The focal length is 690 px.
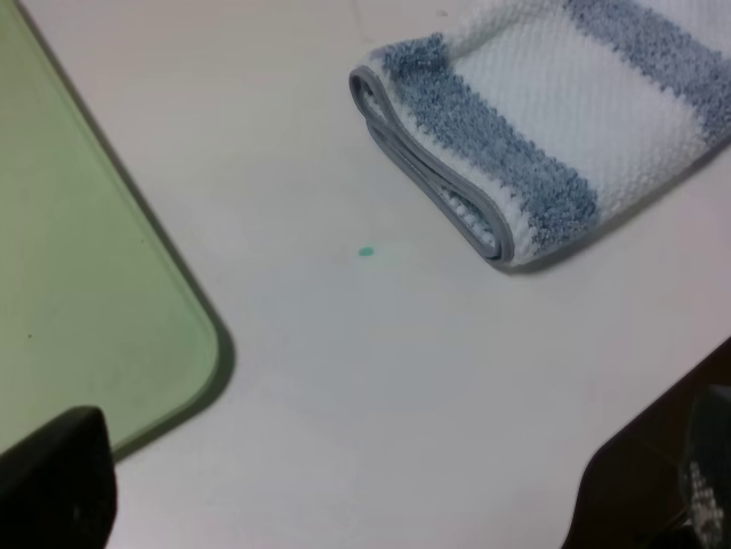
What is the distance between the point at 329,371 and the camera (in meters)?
0.375

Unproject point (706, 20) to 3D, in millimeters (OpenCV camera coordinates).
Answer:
(215, -158, 442)

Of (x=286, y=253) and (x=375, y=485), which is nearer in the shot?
(x=375, y=485)

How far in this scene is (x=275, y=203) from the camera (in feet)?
1.421

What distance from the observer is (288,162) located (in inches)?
17.68

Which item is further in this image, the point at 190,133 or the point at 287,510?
the point at 190,133

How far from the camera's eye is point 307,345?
383 mm

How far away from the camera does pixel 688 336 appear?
382 mm

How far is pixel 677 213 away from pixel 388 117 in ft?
0.604

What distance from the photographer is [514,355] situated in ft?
1.241

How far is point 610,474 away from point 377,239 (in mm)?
180

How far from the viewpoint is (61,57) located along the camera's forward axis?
0.500 m

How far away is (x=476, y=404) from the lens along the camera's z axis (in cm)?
36.4

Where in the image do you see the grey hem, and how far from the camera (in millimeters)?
(430, 189), 427 millimeters

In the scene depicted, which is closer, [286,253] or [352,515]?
[352,515]

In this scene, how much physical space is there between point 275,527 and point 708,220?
305 millimetres

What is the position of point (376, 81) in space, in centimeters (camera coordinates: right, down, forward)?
(0.6, -11.0, 40.3)

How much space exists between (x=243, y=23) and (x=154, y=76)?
78 millimetres
